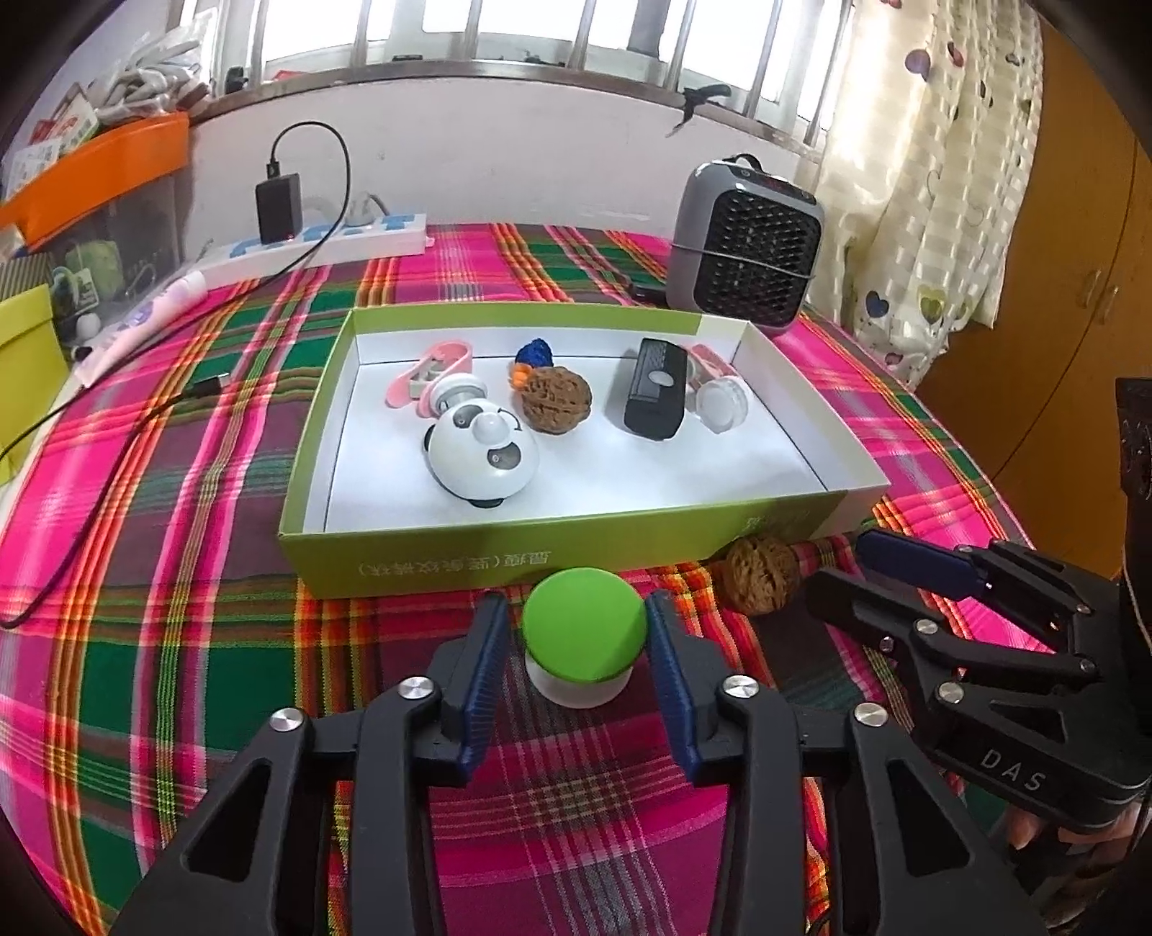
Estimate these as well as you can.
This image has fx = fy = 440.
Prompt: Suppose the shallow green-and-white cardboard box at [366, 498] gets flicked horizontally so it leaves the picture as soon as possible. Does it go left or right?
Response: left

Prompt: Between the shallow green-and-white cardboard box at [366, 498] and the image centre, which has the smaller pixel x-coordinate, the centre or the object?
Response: the object

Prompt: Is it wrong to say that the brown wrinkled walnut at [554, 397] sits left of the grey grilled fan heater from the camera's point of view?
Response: no

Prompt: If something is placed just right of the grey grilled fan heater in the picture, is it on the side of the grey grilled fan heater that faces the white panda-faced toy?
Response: no

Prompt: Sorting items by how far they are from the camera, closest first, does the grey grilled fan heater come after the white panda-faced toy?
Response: yes

